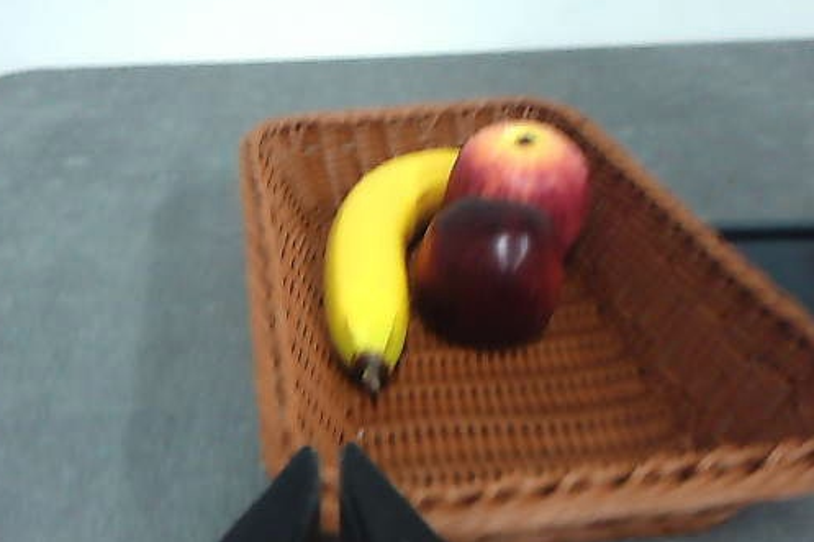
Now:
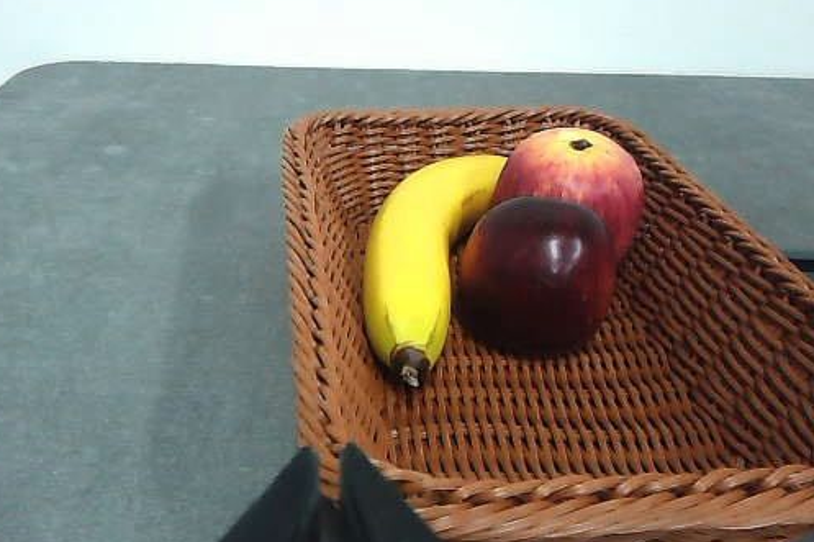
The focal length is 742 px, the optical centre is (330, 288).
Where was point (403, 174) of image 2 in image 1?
[360, 172]
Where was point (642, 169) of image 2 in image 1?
[588, 156]
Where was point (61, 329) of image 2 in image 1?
[34, 351]
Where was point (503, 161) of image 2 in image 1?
[454, 156]
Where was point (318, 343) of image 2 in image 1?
[278, 357]
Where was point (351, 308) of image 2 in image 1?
[313, 314]
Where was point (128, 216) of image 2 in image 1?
[94, 231]
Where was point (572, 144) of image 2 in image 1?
[517, 141]
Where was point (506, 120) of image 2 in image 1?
[457, 112]
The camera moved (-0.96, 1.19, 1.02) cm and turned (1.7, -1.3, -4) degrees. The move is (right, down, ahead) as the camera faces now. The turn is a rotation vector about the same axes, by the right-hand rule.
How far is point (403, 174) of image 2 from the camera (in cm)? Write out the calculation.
Match in image 1: (360, 172)
Lens distortion: small
Without the rotation = (360, 172) rotated by (-1.7, 1.3, 4) degrees = (384, 197)
Parallax in y = 197 - 174 = 23 px
Pixels from centre = 197 - 288 = -91 px
Depth = (focal length * move down - pixels from centre * move ahead) / parallax = (742 * 1.19 - (-91) * 1.02) / 23 = (882.98 - (-92.82)) / 23 = 975.8 / 23 = 42.4 cm
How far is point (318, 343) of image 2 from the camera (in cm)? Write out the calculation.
Match in image 1: (278, 357)
Lens distortion: small
Without the rotation = (278, 357) rotated by (-1.7, 1.3, 4) degrees = (289, 376)
Parallax in y = 376 - 343 = 33 px
Pixels from centre = 376 - 288 = 88 px
Depth = (focal length * move down - pixels from centre * move ahead) / parallax = (742 * 1.19 - 88 * 1.02) / 33 = (882.98 - 89.76) / 33 = 793.22 / 33 = 24.0 cm
